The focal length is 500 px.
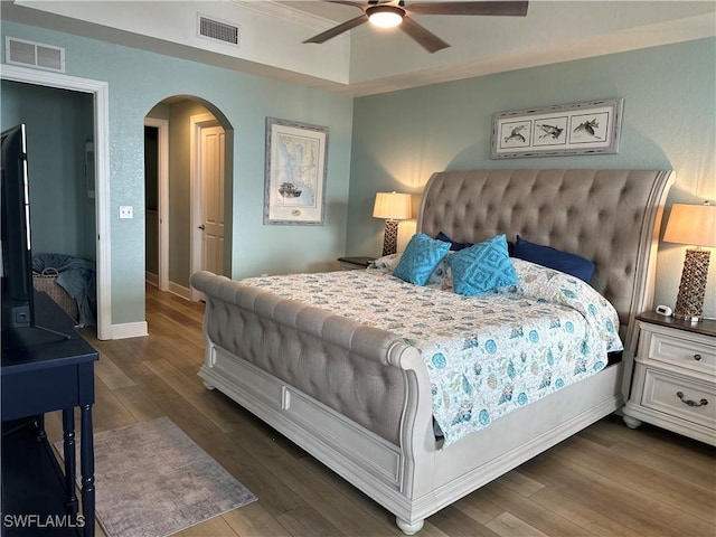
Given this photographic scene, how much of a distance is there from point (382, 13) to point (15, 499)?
2669mm

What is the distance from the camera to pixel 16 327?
5.12 feet

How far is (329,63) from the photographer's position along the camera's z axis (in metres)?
4.72

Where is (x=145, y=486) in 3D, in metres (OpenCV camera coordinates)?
(-0.96, 0.99, 2.26)

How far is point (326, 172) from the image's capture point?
17.6ft

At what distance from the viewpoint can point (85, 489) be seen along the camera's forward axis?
1.55 m

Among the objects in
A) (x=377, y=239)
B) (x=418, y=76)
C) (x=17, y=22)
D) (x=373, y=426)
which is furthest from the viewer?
(x=377, y=239)

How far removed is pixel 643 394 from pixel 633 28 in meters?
2.19

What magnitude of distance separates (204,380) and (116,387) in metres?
0.57

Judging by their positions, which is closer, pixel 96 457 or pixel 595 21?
pixel 96 457

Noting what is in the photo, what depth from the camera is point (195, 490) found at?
7.35 ft

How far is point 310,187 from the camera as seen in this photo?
528cm

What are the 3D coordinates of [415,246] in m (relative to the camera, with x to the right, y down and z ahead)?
(0.44, -0.17, 3.78)

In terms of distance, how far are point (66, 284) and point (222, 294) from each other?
2.43m

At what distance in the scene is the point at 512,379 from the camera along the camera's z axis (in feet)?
7.64

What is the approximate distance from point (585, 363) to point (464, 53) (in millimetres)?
2468

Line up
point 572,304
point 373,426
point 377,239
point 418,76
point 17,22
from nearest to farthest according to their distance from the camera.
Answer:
point 373,426
point 572,304
point 17,22
point 418,76
point 377,239

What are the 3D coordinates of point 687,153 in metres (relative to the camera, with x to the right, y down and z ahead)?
(2.05, -0.71, 3.10)

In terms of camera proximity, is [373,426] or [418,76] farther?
[418,76]

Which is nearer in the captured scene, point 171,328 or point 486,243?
point 486,243

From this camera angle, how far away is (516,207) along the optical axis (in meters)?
3.80

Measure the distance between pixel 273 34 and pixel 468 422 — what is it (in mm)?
3664

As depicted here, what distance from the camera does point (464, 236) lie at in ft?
13.7
